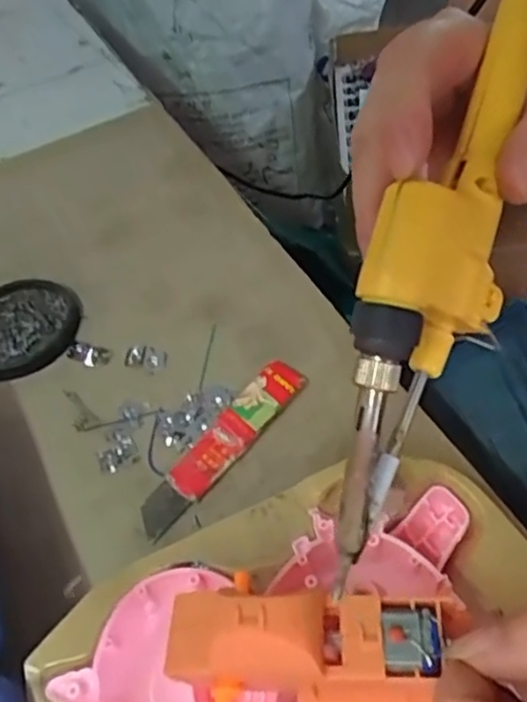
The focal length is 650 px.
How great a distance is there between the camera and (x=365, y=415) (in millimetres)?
178

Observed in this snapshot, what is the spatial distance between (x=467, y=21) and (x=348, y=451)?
20.9 cm

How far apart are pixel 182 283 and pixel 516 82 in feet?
0.804

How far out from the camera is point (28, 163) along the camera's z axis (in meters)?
0.468

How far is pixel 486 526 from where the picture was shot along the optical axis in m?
0.261

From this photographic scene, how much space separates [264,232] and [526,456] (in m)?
0.213

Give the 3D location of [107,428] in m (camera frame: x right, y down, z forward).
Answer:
(-0.080, 0.040, 0.346)

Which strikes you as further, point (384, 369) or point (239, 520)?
point (239, 520)

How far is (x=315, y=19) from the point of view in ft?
2.683

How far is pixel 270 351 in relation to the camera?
361 millimetres

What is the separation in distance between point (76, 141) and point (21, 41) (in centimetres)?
14.0

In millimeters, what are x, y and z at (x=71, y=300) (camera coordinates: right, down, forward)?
(-115, -31, 396)

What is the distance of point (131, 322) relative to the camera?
38.3 cm

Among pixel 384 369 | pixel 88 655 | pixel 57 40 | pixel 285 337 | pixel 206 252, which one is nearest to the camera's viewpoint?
pixel 384 369

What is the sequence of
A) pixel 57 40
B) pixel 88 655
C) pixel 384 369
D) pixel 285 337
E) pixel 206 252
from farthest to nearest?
pixel 57 40 → pixel 206 252 → pixel 285 337 → pixel 88 655 → pixel 384 369

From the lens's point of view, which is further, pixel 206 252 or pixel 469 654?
pixel 206 252

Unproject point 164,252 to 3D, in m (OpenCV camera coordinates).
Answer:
(-0.063, -0.063, 0.418)

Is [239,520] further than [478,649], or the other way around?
[239,520]

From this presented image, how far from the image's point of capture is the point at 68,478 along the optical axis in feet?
1.107

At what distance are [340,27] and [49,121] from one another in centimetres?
46.3

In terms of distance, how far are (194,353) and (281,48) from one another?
533 mm

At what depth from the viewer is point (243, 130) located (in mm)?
837

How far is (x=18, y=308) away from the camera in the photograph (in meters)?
0.396
